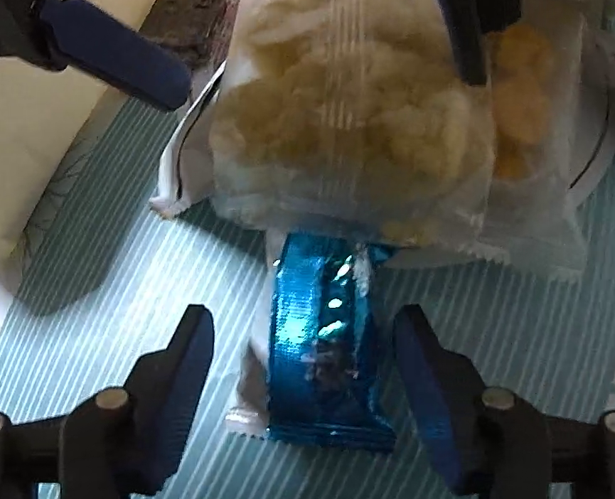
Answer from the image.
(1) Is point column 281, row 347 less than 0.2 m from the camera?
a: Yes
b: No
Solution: a: Yes
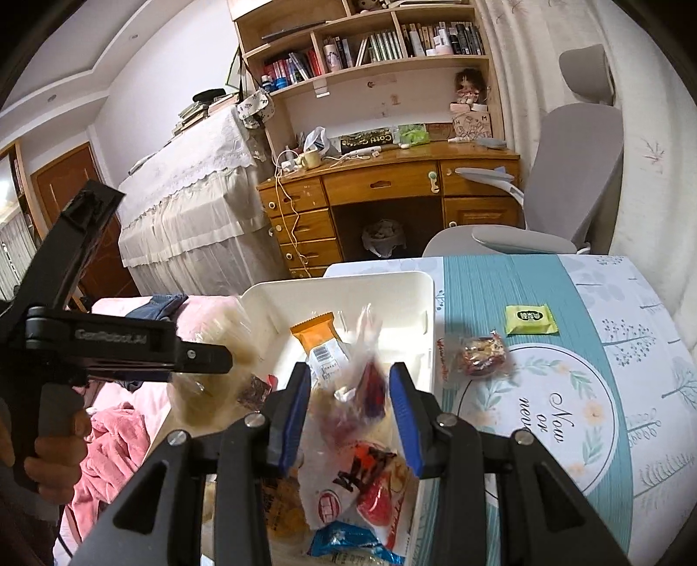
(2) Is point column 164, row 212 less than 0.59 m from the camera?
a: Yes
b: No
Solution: b: No
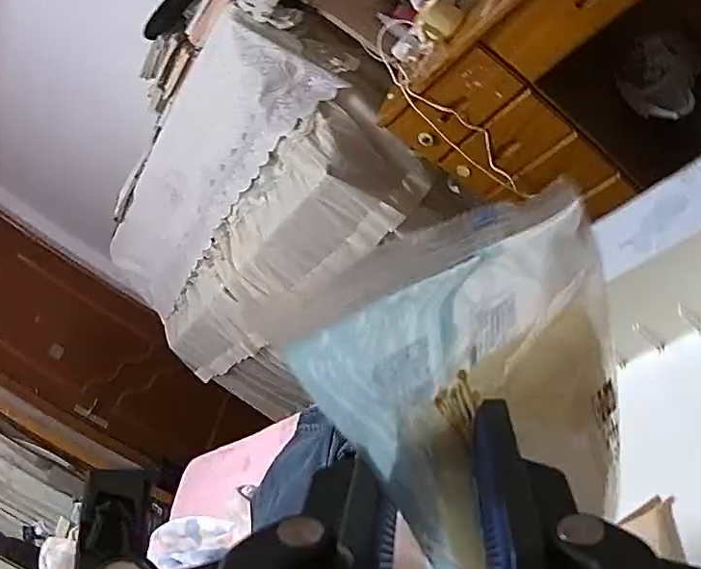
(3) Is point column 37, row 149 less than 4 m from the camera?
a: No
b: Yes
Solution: b: Yes
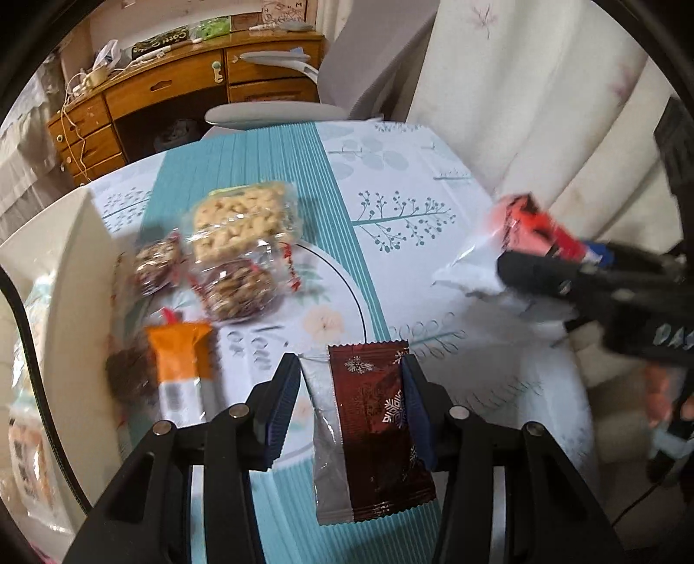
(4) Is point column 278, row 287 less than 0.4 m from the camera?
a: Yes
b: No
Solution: a: Yes
